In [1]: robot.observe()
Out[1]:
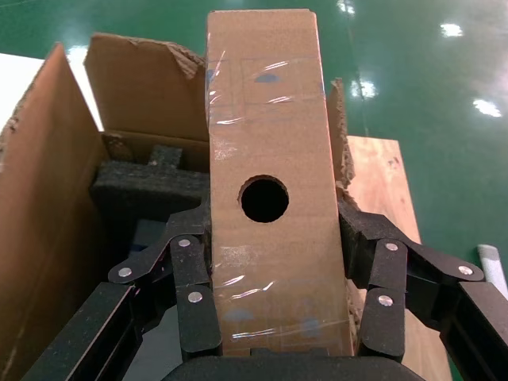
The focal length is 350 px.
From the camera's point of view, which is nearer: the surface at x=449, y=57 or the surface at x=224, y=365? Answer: surface at x=224, y=365
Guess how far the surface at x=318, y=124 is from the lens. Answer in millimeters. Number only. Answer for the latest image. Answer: 142
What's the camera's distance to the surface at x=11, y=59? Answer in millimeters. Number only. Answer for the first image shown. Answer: 549
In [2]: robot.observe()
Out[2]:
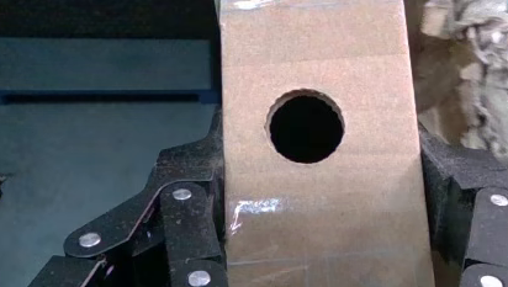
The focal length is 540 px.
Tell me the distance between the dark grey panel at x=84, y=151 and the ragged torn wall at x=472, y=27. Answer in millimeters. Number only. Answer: 284
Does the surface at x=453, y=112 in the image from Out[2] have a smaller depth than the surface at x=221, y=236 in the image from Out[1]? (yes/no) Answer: no
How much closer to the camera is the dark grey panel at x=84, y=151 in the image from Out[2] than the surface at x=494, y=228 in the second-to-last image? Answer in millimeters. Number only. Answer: 931
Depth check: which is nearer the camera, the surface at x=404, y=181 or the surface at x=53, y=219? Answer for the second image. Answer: surface at x=404, y=181
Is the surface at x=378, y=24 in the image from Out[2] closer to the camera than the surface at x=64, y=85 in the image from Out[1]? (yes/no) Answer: yes
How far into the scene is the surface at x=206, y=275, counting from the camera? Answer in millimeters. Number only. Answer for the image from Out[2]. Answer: 93
